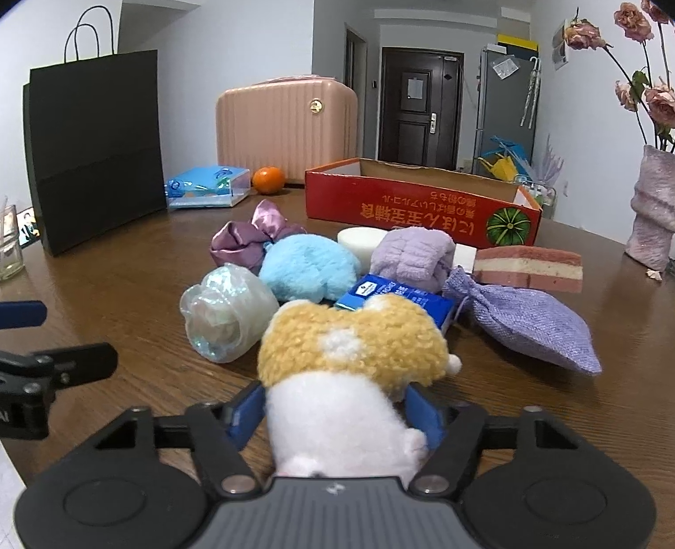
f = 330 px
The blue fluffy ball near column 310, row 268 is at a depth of 266 millimetres.
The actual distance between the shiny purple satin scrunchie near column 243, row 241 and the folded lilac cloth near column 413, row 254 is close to 146 millimetres.
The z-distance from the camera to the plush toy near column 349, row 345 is 131 millimetres.
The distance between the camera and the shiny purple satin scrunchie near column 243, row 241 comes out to 282 millimetres.
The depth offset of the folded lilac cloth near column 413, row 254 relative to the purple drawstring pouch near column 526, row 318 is 69 millimetres.
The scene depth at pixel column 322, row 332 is 134 millimetres.
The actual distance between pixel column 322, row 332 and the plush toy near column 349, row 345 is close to 12 millimetres.
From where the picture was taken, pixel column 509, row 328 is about 194 millimetres away.
